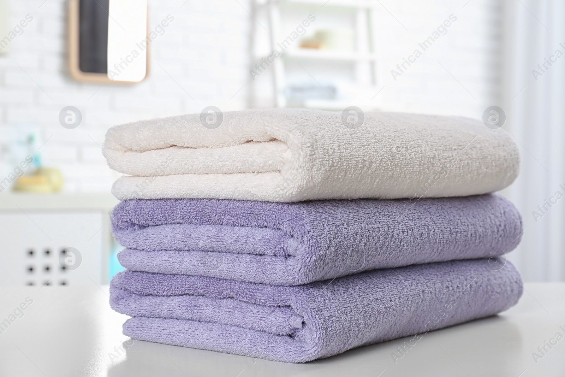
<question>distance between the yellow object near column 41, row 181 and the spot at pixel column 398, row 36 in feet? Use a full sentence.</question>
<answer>In the real scene, the yellow object near column 41, row 181 and the spot at pixel column 398, row 36 are separated by 4.0 ft, point to point.</answer>
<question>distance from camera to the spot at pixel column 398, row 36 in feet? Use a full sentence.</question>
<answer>By my estimate, the spot at pixel column 398, row 36 is 8.8 ft from the camera.</answer>
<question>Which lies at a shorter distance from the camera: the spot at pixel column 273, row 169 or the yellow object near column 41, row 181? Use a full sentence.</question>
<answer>Looking at the spot at pixel column 273, row 169 and the yellow object near column 41, row 181, the camera sits closer to the spot at pixel column 273, row 169.</answer>
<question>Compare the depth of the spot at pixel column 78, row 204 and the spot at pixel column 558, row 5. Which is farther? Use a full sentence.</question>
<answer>Of the spot at pixel column 78, row 204 and the spot at pixel column 558, row 5, the more distant from the viewpoint is the spot at pixel column 558, row 5.</answer>
